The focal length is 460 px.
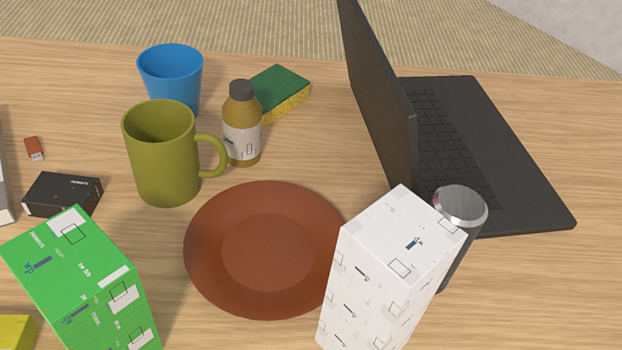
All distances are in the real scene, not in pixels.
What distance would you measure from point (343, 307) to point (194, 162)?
263 millimetres

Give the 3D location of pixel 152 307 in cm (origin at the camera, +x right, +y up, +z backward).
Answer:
(-16.5, -13.8, -48.0)

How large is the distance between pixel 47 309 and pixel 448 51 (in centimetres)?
245.9

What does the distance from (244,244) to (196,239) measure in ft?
0.180

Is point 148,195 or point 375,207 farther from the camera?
point 148,195

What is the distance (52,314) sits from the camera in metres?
0.313

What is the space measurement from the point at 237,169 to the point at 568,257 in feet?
1.432

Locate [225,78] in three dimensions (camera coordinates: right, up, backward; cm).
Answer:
(-14.2, 15.9, -76.5)

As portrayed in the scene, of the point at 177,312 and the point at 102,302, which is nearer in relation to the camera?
the point at 102,302

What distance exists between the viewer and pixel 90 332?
0.347 m

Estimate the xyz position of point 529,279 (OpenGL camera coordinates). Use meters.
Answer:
(0.259, -0.124, -0.548)

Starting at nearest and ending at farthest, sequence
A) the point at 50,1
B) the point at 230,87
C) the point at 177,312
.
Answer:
the point at 177,312, the point at 230,87, the point at 50,1

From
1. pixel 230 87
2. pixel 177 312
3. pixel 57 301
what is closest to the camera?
pixel 57 301

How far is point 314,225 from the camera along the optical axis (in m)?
0.563

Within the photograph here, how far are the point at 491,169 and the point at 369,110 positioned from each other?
7.63 inches

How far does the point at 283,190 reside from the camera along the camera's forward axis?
1.925 ft

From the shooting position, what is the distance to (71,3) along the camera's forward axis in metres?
2.445

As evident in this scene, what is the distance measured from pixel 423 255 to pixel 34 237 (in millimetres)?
291

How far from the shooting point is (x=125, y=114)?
52.1 cm

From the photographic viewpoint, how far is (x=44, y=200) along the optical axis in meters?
0.527

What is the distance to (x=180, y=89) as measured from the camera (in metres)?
0.622

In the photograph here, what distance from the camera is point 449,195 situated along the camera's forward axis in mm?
445

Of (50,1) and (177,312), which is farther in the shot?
(50,1)
